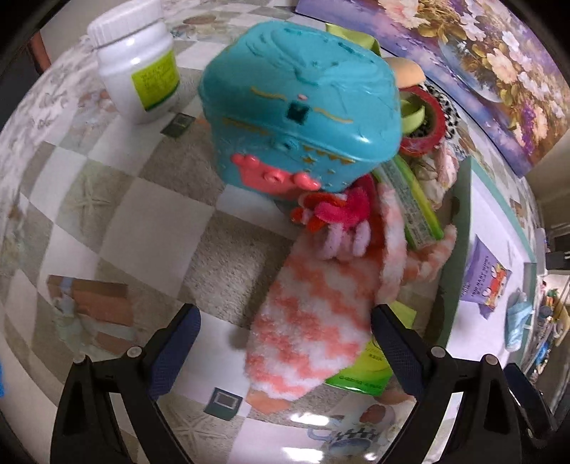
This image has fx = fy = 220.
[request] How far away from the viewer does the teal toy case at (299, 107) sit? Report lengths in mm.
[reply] 58 mm
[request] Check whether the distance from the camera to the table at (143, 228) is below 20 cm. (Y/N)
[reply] Y
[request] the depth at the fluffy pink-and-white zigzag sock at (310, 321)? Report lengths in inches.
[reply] 3.8 in
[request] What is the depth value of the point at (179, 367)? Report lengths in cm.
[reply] 8.0 cm
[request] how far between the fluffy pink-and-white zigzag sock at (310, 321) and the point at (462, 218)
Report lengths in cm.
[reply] 17.2 cm
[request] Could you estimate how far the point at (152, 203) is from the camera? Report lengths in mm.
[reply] 124 mm
